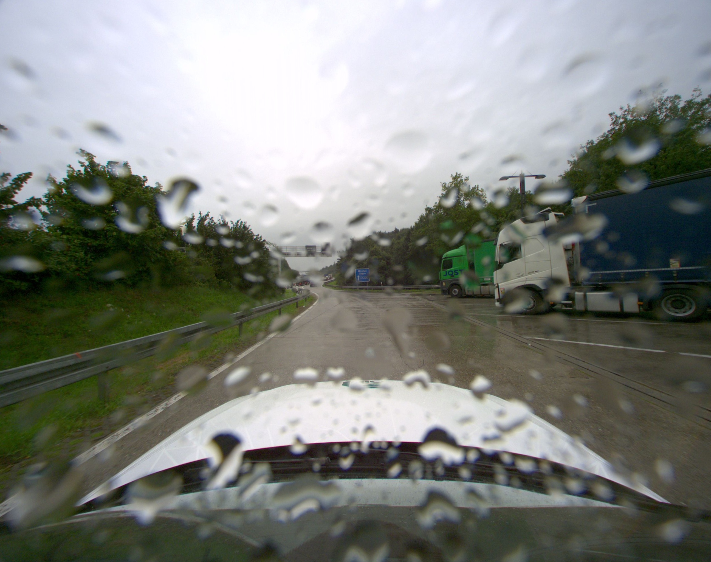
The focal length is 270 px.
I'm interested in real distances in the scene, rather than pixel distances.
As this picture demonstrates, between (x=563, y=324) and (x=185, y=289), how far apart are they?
1466 centimetres

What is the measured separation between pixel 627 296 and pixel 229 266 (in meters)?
17.7

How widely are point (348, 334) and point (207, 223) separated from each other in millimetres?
13363

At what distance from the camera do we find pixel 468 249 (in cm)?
1954

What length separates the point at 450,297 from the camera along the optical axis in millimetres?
20760

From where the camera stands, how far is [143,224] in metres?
8.98

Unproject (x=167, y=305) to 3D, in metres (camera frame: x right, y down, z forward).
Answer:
(-6.93, 0.90, 9.56)

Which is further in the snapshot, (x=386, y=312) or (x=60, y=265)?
(x=386, y=312)

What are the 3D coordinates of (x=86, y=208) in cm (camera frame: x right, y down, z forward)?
(-853, -216, 828)

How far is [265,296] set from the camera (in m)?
21.0

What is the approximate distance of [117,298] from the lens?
8.28 meters

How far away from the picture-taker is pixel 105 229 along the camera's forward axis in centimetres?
929

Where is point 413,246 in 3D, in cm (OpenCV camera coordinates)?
(1005, -616, 5014)

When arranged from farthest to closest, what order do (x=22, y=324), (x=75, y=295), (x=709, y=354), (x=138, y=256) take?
(x=138, y=256)
(x=75, y=295)
(x=22, y=324)
(x=709, y=354)

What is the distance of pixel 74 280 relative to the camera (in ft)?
24.7

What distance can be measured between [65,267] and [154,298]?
2.91 metres

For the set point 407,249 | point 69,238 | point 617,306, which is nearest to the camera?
point 69,238

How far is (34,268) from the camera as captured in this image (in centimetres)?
581

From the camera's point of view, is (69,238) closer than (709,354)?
No

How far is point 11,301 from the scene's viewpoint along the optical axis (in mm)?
5901

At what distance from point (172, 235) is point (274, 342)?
7.90 meters

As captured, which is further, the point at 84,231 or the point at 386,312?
the point at 386,312

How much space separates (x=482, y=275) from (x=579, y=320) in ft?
33.3
